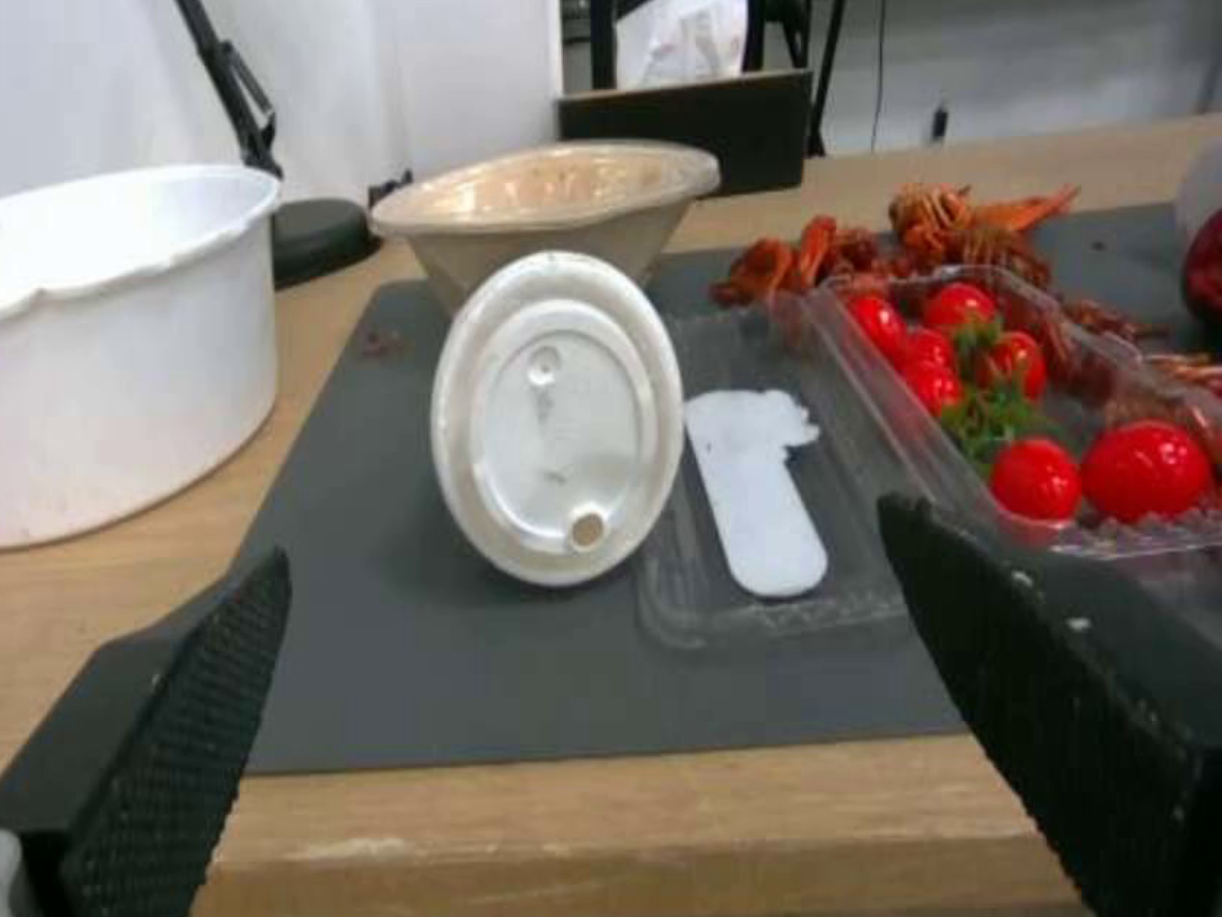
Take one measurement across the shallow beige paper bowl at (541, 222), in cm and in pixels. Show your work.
Physical size ≈ 16.3 cm
Edges: (410, 243), (693, 198)
Apparent size = √((693 − 410)² + (243 − 198)²) = 287 px
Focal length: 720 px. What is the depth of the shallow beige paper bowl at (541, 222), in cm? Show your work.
Distance from the camera = focal length × physical size / apparent size = 720 × 16.3 / 287 = 40.9 cm
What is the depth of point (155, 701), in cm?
8.2
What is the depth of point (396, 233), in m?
0.406
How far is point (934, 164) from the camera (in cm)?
68.7
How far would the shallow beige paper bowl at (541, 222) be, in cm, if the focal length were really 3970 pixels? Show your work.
Distance from the camera = focal length × physical size / apparent size = 3970 × 16.3 / 287 = 225.5 cm
